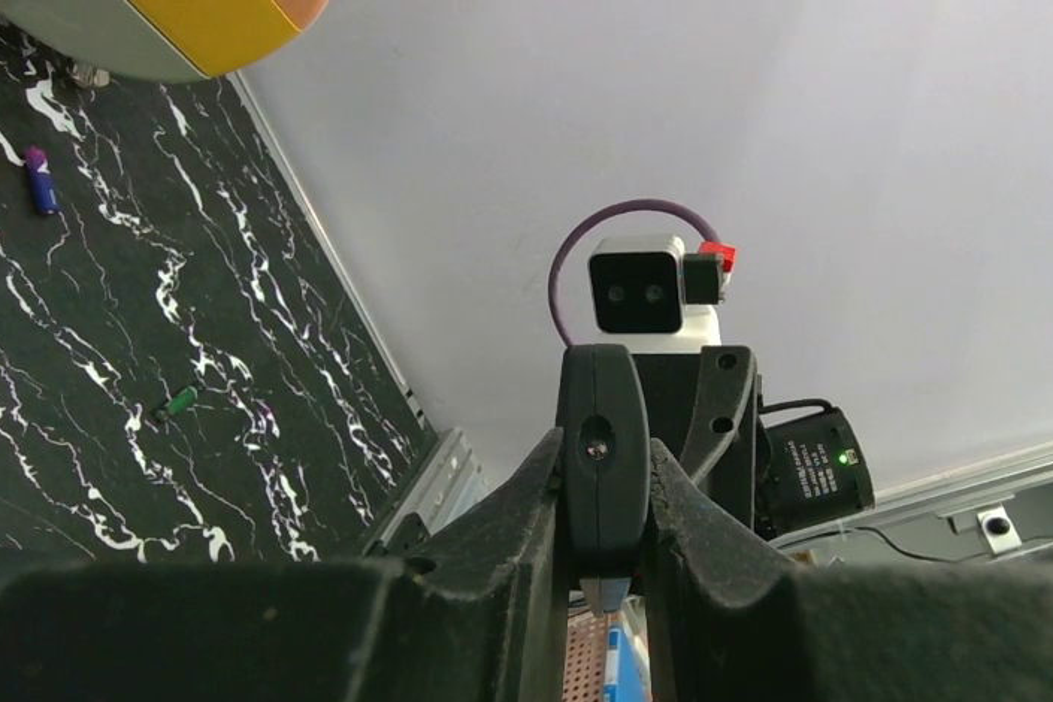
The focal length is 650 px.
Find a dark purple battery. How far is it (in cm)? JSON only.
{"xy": [39, 176], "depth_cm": 41.3}
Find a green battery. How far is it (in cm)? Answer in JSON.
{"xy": [178, 401], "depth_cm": 46.1}
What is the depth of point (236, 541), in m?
0.476
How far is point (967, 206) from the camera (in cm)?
71.9
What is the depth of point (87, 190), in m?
0.454
